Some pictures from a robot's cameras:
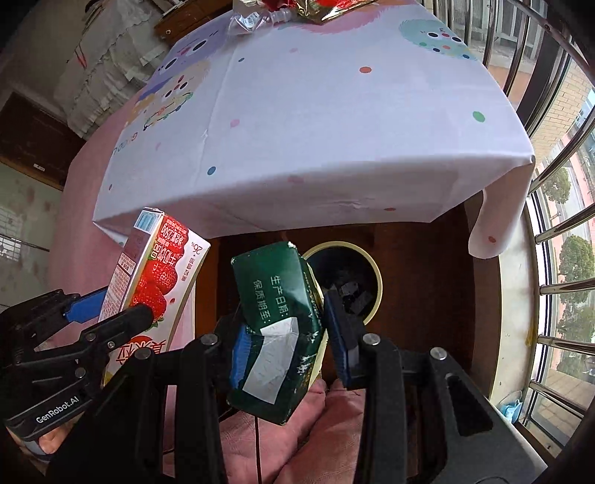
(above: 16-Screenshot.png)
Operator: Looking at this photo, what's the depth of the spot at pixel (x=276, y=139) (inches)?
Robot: Approx. 7.9 inches.
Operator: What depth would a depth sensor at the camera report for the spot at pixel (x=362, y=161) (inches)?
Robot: Approx. 6.6 inches.
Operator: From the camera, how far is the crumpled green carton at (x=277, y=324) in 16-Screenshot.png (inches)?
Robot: Approx. 3.5 inches.
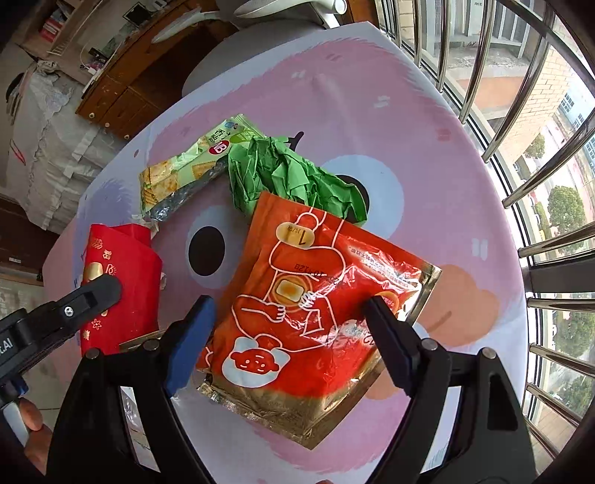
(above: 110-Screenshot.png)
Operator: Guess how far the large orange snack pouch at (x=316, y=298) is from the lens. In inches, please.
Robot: Approx. 4.4 inches.
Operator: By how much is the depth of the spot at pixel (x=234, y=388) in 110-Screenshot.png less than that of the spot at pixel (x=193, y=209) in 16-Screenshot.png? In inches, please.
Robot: 5.8 inches.
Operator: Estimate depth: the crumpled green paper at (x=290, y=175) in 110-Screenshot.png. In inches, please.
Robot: Approx. 5.2 inches.
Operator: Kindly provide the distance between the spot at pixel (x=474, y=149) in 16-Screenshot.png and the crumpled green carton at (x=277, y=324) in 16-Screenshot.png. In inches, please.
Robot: Approx. 7.6 inches.
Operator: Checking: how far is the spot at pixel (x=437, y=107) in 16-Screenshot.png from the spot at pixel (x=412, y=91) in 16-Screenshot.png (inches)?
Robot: Approx. 1.2 inches.
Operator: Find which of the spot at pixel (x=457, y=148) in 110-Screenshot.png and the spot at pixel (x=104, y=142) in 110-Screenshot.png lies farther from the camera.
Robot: The spot at pixel (x=104, y=142) in 110-Screenshot.png.
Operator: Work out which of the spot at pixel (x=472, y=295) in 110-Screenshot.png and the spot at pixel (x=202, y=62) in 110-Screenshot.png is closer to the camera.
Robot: The spot at pixel (x=472, y=295) in 110-Screenshot.png.
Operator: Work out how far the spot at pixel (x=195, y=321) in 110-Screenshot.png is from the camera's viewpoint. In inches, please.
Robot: Approx. 3.4 inches.
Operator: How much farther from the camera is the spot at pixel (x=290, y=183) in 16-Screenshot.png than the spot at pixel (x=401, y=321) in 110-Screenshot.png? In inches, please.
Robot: 4.6 inches.
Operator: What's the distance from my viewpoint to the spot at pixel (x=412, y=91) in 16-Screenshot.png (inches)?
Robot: Approx. 6.5 inches.
